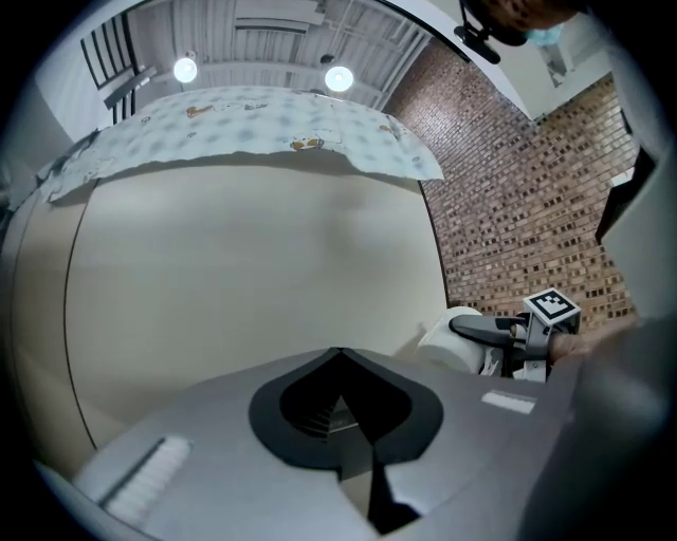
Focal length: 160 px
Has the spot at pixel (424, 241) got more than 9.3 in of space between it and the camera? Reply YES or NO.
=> YES
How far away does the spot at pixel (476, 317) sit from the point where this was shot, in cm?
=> Somewhere near 17.2 cm.
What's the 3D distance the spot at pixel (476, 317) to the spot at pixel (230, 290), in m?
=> roughly 0.344 m
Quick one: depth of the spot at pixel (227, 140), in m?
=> It's 0.229 m away.
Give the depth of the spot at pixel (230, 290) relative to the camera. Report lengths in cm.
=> Estimated at 20.0 cm.
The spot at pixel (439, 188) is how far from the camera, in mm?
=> It's about 1845 mm away.
